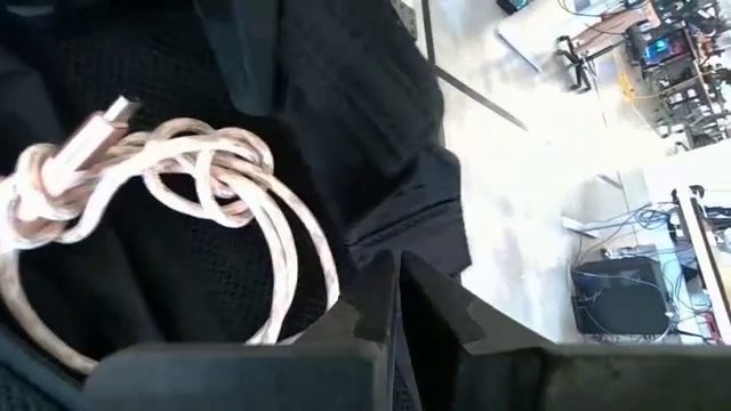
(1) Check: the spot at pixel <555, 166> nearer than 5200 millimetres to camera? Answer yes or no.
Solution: Yes
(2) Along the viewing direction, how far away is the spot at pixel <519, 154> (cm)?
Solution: 240.7 centimetres
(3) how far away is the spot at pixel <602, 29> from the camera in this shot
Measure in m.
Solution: 3.028 metres
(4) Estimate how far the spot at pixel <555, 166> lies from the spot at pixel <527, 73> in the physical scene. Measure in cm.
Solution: 74.4 centimetres
